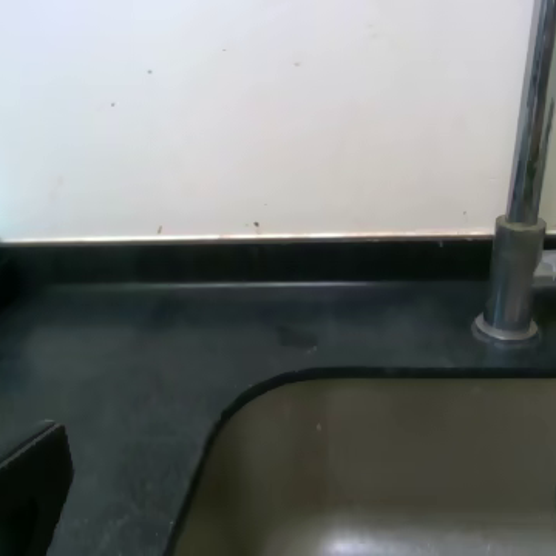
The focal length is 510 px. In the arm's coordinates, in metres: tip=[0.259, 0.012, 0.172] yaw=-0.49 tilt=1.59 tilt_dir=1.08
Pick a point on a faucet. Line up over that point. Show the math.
Faucet: pixel (525, 184)
Spot straight below the gripper: below the picture
Gap right in the picture ≈ 0.151 m
Gap up in the picture ≈ 0.303 m
Picture right, in the arm's axes = (cos(yaw), sin(yaw)) = (cos(-0.49), sin(-0.49)) = (0.882, -0.471)
Picture up, in the arm's axes = (-sin(yaw), cos(yaw)) = (0.471, 0.882)
Move = gap right × picture right + gap up × picture up = 0.151 × (0.882, -0.471) + 0.303 × (0.471, 0.882) = (0.276, 0.196) m
Goal = tip + move = (0.259, 0.012) + (0.276, 0.196) = (0.535, 0.208) m
Distance to move = √(0.276² + 0.196²) = 0.339 m
Already lined up (within 0.02 m)? 0.339 ≥ 0.02, so no
